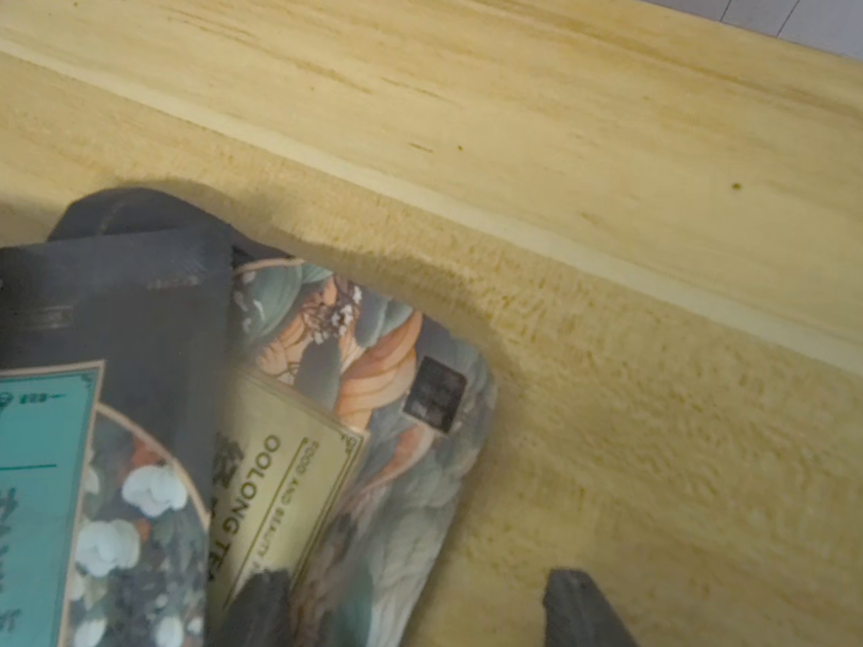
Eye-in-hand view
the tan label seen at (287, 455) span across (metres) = 0.019
